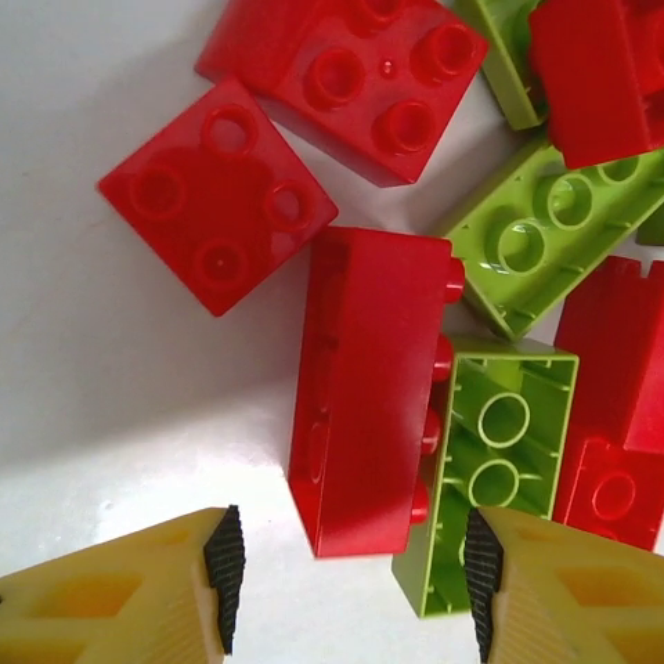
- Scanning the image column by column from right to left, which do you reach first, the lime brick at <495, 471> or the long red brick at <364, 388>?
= the lime brick
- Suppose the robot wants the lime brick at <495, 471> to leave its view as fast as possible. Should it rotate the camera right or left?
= left
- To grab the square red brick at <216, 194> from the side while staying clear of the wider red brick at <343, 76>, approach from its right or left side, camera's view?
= left
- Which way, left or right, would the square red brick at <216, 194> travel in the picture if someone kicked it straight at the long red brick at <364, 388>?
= right
